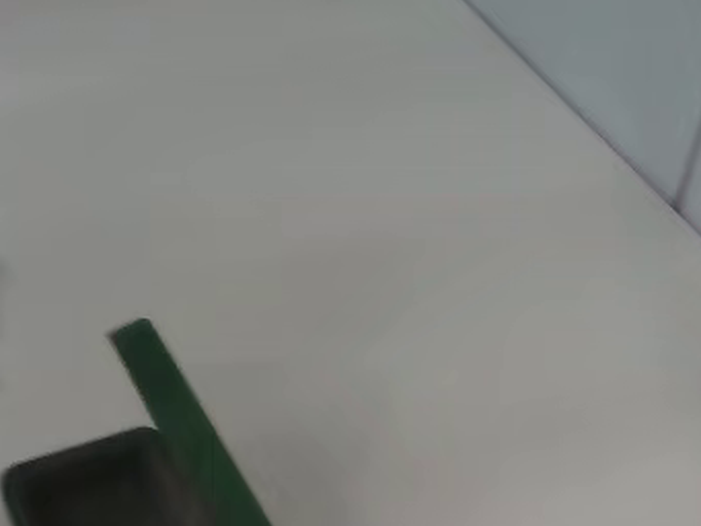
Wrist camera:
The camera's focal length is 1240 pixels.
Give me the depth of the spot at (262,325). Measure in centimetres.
Approx. 59.3 centimetres
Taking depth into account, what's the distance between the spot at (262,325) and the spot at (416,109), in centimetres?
Approx. 21.4 centimetres
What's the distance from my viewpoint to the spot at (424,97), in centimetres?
Approx. 76.1 centimetres
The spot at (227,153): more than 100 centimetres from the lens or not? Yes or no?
No
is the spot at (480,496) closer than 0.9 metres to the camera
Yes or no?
Yes
